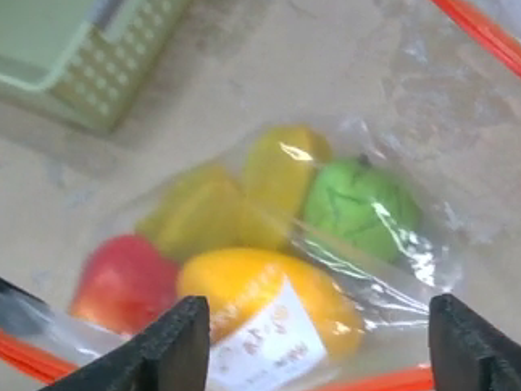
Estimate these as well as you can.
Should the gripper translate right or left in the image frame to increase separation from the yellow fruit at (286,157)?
right

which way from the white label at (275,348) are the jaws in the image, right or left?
right

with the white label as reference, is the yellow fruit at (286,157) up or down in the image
up

